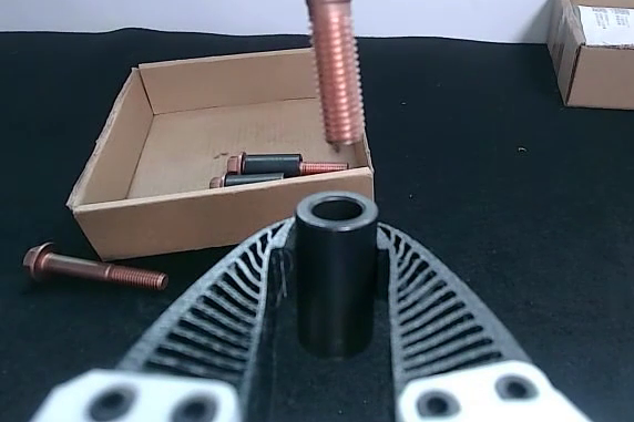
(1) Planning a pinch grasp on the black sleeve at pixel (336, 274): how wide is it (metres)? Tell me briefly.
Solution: Best guess: 0.02 m.
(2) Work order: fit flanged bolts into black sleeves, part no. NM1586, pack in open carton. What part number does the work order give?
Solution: NM1586
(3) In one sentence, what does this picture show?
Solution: A gripper holds a black sleeve below a copper-coloured bolt, with an open cardboard box of sleeved bolts behind on a black cloth.
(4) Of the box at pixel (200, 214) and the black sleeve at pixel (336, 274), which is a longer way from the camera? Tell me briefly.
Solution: The box.
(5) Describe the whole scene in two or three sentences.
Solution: A gripper with ribbed, flexible fingers holds a black hollow cylinder upright while a copper-coloured threaded bolt hangs above it. Behind them, an open cardboard box holds bolts fitted with black sleeves, and another bolt lies on the black cloth to the left. Part of a second cardboard box with a white label is visible at the top right.
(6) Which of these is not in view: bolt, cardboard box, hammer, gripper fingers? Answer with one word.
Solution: Hammer
